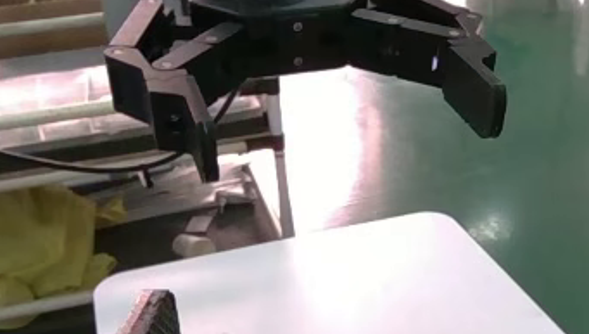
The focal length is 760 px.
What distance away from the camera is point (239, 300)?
1061mm

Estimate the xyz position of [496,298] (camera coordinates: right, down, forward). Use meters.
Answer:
(0.282, 0.182, 1.016)

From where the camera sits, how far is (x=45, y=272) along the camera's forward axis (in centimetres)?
153.2

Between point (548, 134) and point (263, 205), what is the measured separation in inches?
76.54

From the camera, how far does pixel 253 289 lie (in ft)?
3.549

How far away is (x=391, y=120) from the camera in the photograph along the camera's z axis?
142.97 inches

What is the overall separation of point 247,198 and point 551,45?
3.090 metres

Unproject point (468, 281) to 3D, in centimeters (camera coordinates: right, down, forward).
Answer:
(25.2, 16.4, 106.0)

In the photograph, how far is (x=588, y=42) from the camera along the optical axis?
4.476 meters

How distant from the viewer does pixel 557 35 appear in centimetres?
460.1

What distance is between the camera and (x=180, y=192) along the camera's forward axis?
1.997 metres

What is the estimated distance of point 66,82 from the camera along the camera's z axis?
5.355 feet

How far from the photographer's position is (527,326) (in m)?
0.958

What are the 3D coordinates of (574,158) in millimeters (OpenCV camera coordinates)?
(1194, -39, 3147)

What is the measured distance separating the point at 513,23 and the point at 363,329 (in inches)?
168.51
